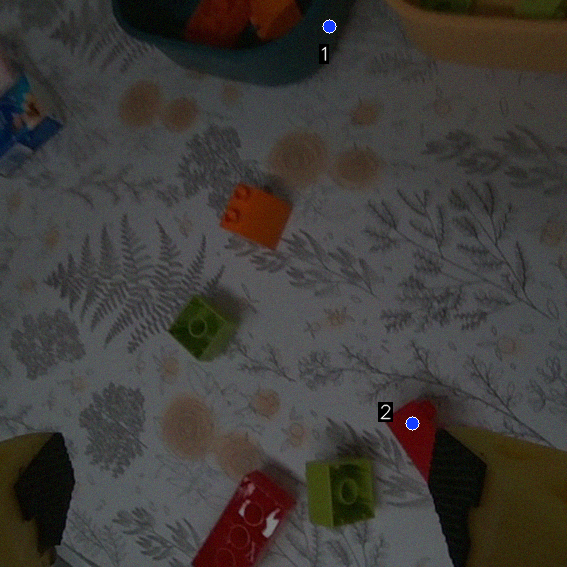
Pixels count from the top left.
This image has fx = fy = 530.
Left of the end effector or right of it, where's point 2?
right
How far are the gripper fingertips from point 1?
30.2 cm
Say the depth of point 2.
26.9 cm
